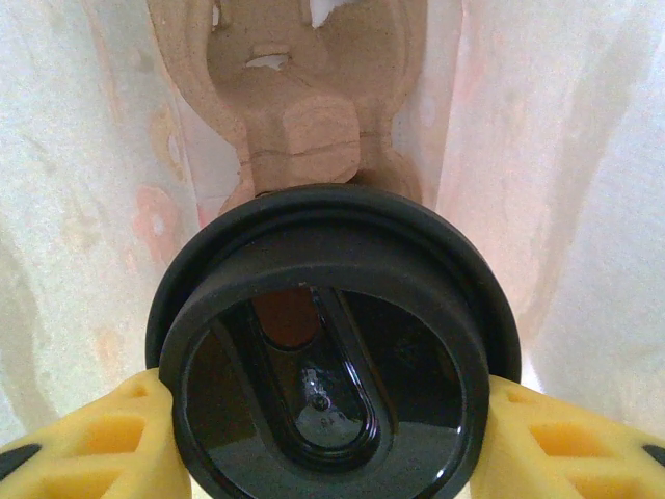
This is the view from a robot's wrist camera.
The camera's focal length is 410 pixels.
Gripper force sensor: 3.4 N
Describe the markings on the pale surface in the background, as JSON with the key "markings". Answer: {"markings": "faint, blotchy pinkish and brownish stains"}
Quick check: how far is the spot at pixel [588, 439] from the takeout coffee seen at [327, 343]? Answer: 4.7cm.
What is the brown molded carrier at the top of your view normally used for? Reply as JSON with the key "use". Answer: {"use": "holding and carrying drink cups"}
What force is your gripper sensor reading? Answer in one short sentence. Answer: The gripper force sensor reads 3.4 N.
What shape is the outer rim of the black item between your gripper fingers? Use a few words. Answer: Round, like a circle.
